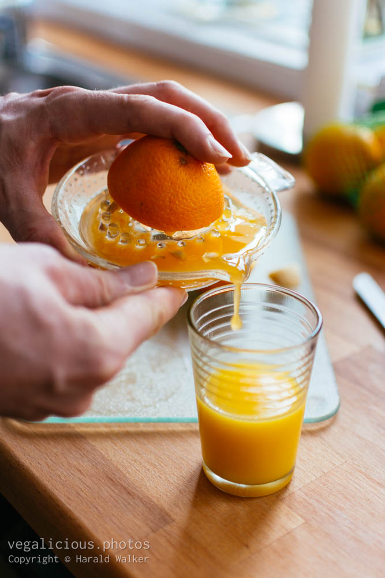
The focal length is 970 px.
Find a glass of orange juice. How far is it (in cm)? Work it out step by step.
Location: (251, 384)
Endpoints: (246, 495), (257, 285)
Span in the image = √((257 − 246)² + (495 − 285)²) = 210 px
True span ≈ 11.1 cm
Depth = focal length × true span / span in the image = 970 × 11.1 / 210 = 51.3 cm
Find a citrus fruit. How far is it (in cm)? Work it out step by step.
Location: (165, 186)
Endpoints: (113, 163), (223, 210)
Span in the image = √((223 − 113)² + (210 − 163)²) = 120 px
True span ≈ 6.5 cm
Depth = focal length × true span / span in the image = 970 × 6.5 / 120 = 52.5 cm
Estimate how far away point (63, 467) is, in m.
0.542
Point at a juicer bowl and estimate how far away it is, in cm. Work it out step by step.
Location: (237, 181)
Endpoints: (52, 209), (279, 207)
Span in the image = √((279 − 52)² + (209 − 207)²) = 227 px
True span ≈ 14.1 cm
Depth = focal length × true span / span in the image = 970 × 14.1 / 227 = 60.3 cm
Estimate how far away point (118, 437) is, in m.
0.565
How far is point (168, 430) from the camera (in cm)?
56.9
